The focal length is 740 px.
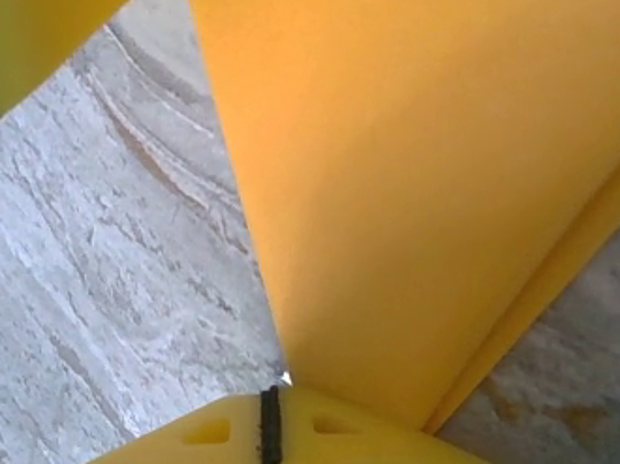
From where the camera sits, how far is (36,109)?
0.118m

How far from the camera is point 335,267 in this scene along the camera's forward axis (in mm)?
82

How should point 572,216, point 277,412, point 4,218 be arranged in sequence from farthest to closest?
point 4,218 → point 277,412 → point 572,216

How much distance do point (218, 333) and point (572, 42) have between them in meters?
0.064

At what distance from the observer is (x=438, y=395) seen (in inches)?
3.12

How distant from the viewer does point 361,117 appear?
0.239ft

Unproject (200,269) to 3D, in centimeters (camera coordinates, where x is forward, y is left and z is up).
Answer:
(10.1, 1.5, -0.5)

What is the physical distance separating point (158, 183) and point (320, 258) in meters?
0.030

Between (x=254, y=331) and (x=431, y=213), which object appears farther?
(x=254, y=331)

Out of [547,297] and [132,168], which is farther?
[132,168]

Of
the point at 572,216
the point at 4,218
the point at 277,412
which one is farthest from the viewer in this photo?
the point at 4,218

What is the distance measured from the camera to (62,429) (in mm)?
154

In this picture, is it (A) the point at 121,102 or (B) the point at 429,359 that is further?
(A) the point at 121,102

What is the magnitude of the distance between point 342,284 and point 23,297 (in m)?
0.088

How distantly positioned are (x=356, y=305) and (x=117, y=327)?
0.183 feet

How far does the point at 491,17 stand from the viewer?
6.0 cm

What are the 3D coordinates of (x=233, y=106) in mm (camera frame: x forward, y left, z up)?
(84, 9, 15)

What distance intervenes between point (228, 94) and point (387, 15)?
2.5 centimetres

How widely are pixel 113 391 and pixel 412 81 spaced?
0.292 feet

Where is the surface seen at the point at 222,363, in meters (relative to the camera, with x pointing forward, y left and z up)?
(0.105, 0.012, -0.018)

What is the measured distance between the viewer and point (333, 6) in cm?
7.0

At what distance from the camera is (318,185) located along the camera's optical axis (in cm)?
8.0

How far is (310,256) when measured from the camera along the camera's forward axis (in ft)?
0.277
